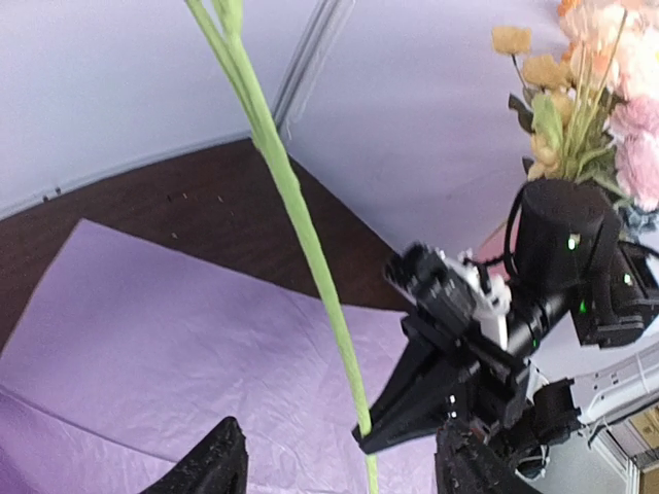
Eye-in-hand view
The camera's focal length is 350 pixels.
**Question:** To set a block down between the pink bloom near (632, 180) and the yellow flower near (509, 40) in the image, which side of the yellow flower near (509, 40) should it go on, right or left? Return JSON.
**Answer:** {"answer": "right"}

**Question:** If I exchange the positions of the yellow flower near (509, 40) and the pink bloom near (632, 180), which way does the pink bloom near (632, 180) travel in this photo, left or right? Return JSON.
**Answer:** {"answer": "left"}

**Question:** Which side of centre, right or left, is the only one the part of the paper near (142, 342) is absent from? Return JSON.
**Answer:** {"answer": "right"}

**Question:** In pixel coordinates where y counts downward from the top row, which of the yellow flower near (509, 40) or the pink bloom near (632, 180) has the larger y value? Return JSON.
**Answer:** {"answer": "the pink bloom"}

